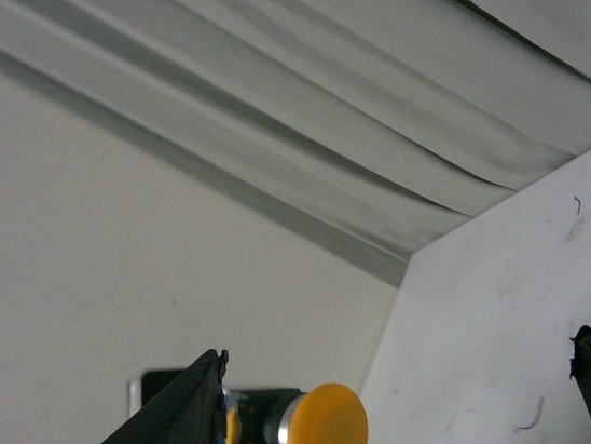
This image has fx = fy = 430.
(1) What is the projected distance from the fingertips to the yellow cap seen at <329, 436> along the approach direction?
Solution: 19 millimeters
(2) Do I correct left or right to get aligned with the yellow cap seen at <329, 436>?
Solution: Left
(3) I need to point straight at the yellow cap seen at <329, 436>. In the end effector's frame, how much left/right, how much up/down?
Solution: Left by 14 millimeters; down by 56 millimeters
